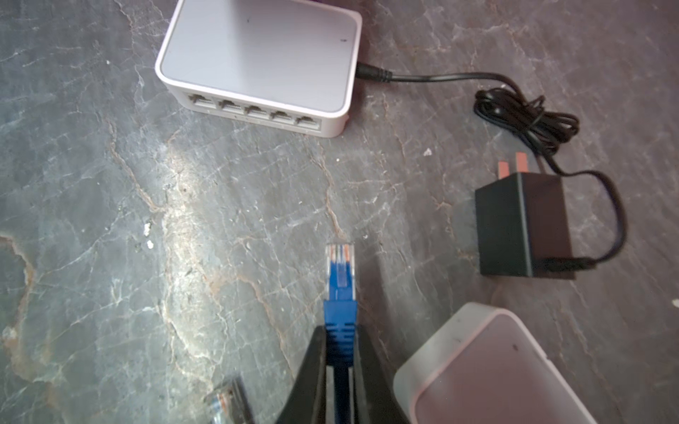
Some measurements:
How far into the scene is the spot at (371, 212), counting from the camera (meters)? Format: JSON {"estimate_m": 0.142}
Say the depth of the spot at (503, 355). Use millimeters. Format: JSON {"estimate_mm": 112}
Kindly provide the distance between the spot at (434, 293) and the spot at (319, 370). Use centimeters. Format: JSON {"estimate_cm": 9.0}
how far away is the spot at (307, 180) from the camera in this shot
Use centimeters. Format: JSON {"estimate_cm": 14.3}
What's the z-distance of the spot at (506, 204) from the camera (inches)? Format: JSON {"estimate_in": 4.9}
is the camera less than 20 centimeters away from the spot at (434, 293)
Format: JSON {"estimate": true}
